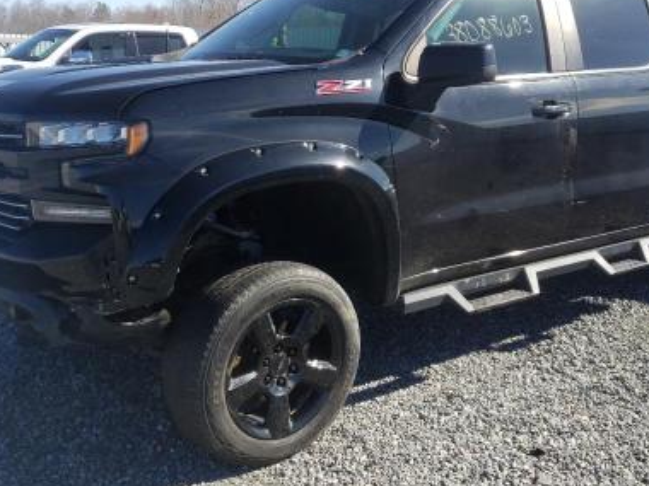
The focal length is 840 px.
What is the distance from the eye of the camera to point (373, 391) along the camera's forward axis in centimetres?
420

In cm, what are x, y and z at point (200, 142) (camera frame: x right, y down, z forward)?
(-46, -38, 318)

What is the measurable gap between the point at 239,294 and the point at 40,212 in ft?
2.66

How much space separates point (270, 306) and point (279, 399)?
1.34 feet

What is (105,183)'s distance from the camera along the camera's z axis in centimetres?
307

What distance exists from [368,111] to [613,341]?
2226 mm

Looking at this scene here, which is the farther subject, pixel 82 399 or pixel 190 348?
pixel 82 399

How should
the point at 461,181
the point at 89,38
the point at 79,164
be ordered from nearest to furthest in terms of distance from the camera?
1. the point at 79,164
2. the point at 461,181
3. the point at 89,38

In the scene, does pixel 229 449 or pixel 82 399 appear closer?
pixel 229 449

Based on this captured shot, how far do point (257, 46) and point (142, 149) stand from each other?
1471 millimetres

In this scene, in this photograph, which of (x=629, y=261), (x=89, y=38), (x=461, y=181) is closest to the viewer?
(x=461, y=181)

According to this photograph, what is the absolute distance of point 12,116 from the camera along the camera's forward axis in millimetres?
3302

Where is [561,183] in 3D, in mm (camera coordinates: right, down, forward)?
(1241, -314, 4335)

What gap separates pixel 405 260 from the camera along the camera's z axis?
3832mm

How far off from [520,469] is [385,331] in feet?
5.78

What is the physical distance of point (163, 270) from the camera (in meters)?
3.14

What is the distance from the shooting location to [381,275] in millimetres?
3803

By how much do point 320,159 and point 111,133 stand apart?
812mm

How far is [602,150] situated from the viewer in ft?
14.7

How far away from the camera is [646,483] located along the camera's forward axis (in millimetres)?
3250

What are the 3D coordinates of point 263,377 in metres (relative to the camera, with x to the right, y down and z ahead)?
(-0.25, 0.55, 3.46)

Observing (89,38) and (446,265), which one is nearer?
(446,265)

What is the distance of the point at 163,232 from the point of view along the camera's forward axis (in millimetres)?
3095
